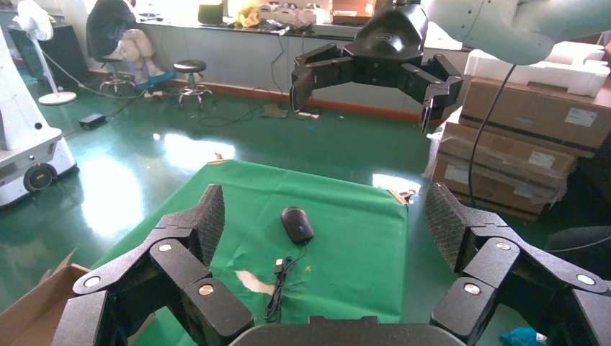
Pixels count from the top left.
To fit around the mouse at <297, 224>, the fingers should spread 0.059 m.
